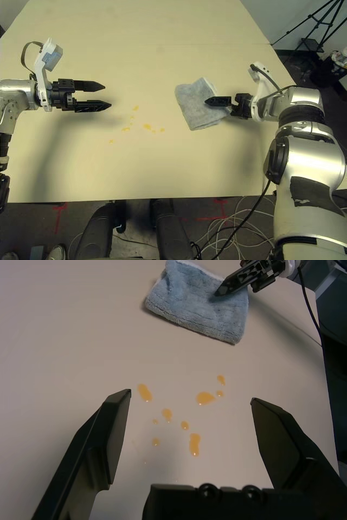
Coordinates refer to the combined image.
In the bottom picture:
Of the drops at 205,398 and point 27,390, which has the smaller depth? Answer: Point 27,390.
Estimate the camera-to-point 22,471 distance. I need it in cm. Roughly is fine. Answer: Roughly 17 centimetres.
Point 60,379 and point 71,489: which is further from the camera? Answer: Point 60,379.
